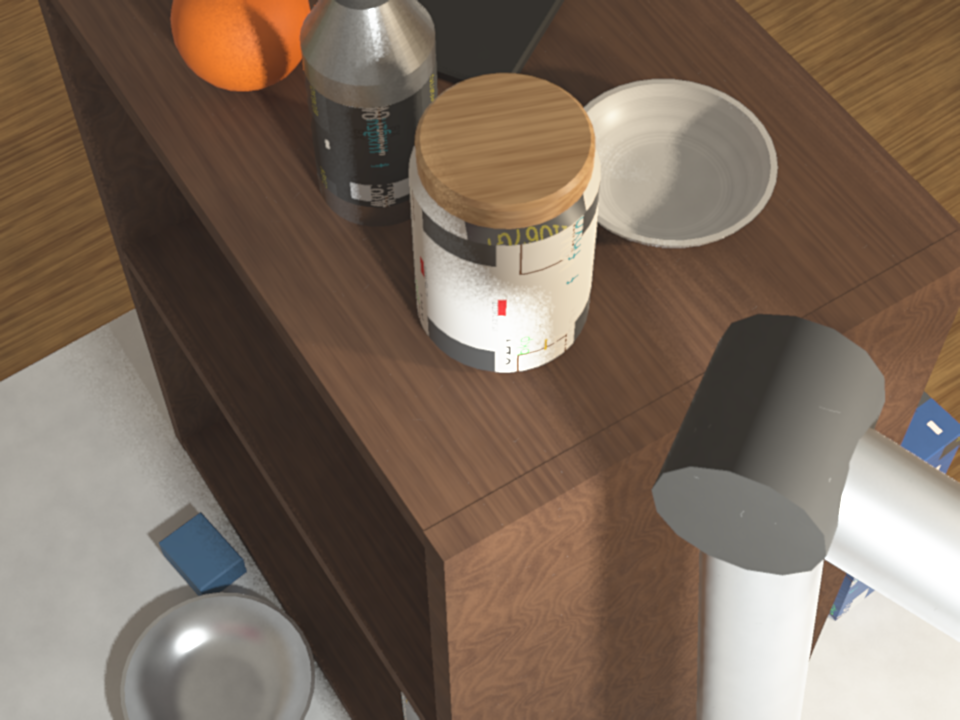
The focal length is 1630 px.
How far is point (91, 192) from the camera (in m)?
2.259
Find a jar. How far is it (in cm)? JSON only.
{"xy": [504, 220], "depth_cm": 64.4}
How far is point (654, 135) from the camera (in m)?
0.808
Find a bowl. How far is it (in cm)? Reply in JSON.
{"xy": [679, 163], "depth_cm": 79.9}
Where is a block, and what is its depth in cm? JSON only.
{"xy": [202, 556], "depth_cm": 124.3}
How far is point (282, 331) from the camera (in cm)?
76.0
